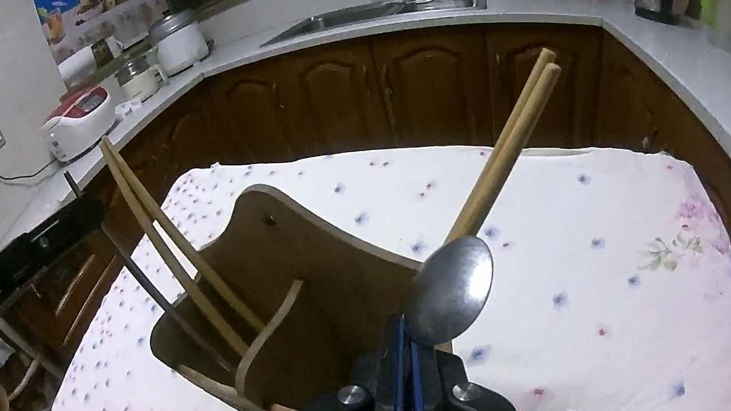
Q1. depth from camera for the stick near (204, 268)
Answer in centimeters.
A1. 17.7 cm.

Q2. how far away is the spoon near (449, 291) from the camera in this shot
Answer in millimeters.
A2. 98 mm.

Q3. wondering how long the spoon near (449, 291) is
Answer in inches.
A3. 1.4 in.

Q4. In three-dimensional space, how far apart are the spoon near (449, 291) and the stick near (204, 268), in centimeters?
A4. 14.9 cm.

